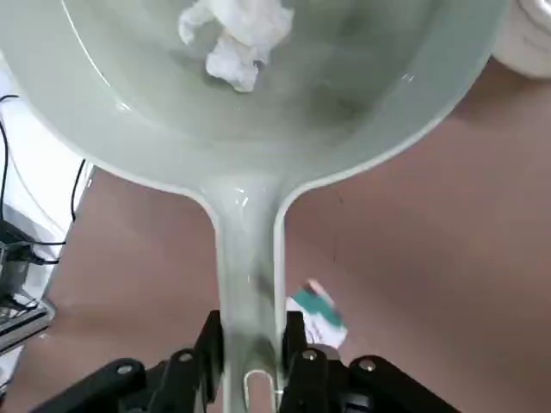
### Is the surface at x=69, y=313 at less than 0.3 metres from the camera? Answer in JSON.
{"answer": false}

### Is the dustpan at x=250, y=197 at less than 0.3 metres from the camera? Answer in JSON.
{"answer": true}

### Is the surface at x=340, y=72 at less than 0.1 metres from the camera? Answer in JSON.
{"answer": false}

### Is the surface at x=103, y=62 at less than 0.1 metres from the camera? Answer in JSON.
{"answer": false}

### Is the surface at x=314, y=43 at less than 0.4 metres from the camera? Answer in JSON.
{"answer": true}

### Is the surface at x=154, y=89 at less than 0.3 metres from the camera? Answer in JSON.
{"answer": true}

